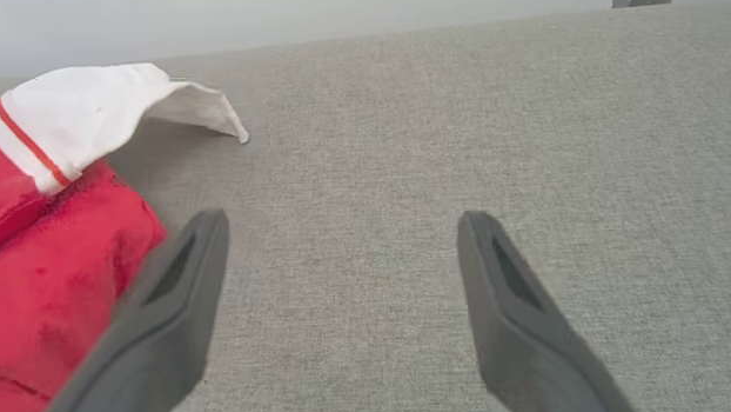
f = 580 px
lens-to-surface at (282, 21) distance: 0.56 m.
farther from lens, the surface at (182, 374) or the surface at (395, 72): The surface at (395, 72).
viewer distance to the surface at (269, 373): 0.23 m.
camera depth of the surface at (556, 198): 0.27 m.
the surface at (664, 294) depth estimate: 0.24 m.
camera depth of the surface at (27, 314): 0.22 m.
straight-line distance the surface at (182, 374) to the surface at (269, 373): 0.14 m.
